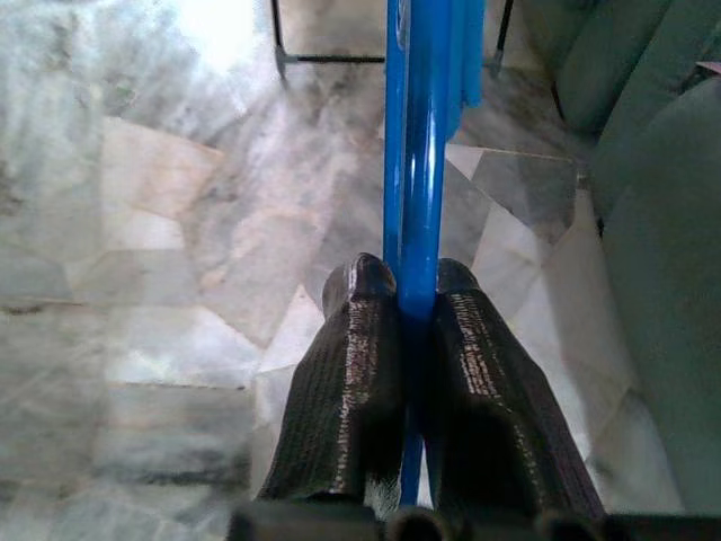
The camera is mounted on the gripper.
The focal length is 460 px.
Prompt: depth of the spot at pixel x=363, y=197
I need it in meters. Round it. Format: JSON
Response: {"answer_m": 0.97}

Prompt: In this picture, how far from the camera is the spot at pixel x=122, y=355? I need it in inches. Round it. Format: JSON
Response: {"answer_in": 32}

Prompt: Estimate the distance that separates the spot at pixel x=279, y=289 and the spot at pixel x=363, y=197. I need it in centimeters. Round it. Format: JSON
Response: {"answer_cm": 27}

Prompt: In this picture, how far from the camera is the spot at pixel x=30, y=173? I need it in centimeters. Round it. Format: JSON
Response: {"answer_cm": 98}

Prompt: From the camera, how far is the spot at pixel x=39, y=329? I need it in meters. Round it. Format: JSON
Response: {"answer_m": 0.84}

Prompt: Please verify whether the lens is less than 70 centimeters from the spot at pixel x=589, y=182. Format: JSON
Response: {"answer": false}

